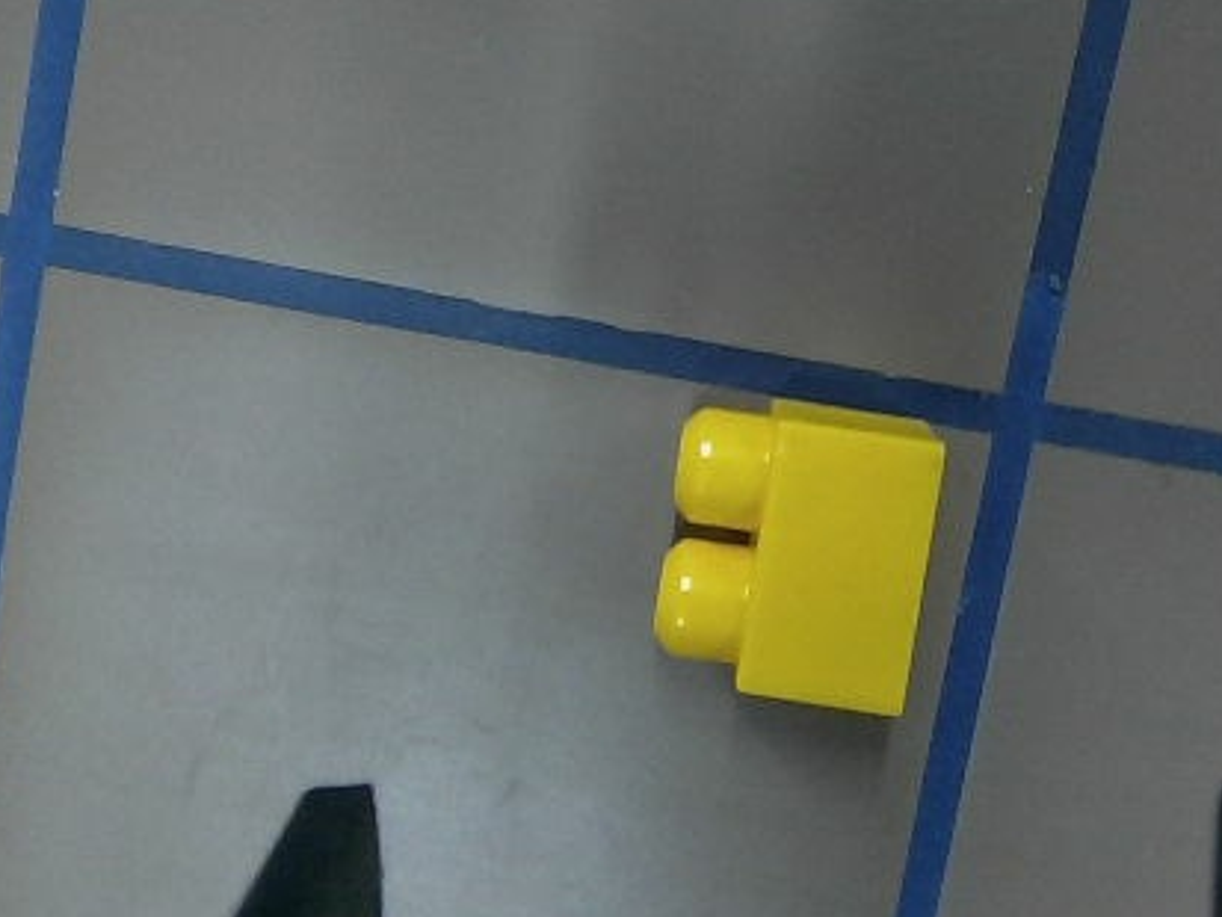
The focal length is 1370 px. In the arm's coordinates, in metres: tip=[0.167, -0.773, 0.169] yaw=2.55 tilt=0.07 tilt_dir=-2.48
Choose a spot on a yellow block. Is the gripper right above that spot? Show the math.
Yellow block: pixel (818, 563)
Going straight down, the gripper lands at: (749, 546)
Gap right in the image ≈ 0.014 m
Gap up in the image ≈ -0.004 m
Image right, in the arm's axes = (cos(yaw), sin(yaw)) = (cos(2.55), sin(2.55)) = (-0.830, 0.558)
Image up, in the arm's axes = (-sin(yaw), cos(yaw)) = (-0.558, -0.830)
Move = gap right × image right + gap up × image up = 0.014 × (-0.830, 0.558) + (-0.004) × (-0.558, -0.830) = (-0.009, 0.011) m
New position = tip + move = (0.167, -0.773) + (-0.009, 0.011) = (0.158, -0.762) m
Length of the move = √((-0.009)² + 0.011²) = 0.014 m
Lined up (within 0.02 m)? 0.014 < 0.02, so yes
